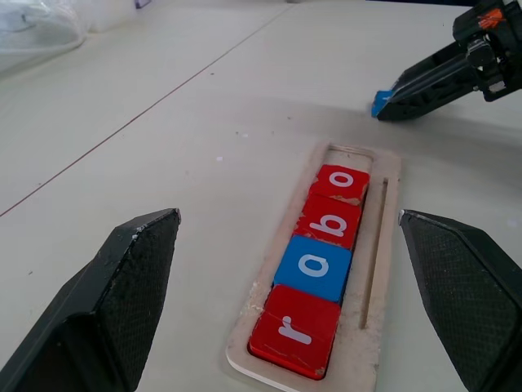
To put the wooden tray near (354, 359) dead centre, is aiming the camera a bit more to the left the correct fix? No
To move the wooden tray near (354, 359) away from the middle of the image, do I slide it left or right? Right
